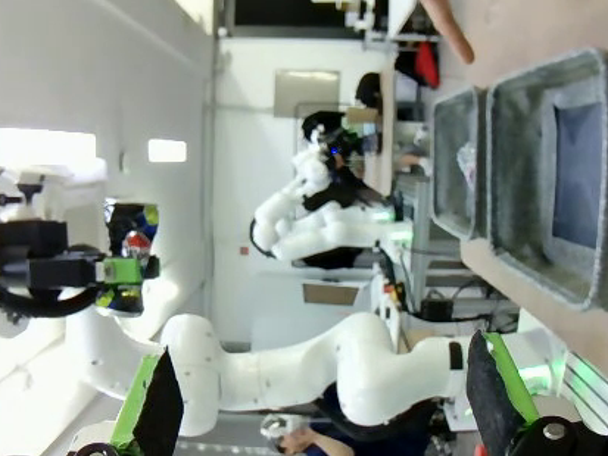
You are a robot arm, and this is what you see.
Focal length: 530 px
Is the spot at 255,265 out past 10 m from the camera? Answer: no
The spot at 43,75 and the spot at 412,62: which one is nearer to the camera? Answer: spot at 43,75
Is the spot at 277,111 nearer to the camera than the spot at 161,169, or the other way round? Answer: spot at 161,169
Need the closer of the spot at 227,309 and the spot at 558,137 to the camera. Answer: spot at 558,137
Tell me how far it is between the spot at 558,137 and the spot at 255,265. (Unit: meters) Leave out the unit. Answer: 5.17
